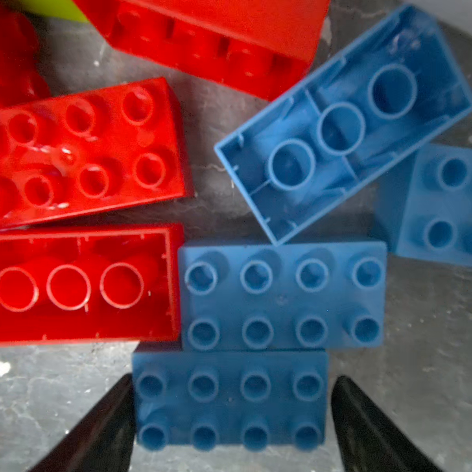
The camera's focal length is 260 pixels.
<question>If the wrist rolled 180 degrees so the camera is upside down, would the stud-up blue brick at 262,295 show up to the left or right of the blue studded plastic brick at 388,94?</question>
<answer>right</answer>
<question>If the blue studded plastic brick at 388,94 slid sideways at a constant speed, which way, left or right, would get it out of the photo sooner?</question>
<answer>right</answer>
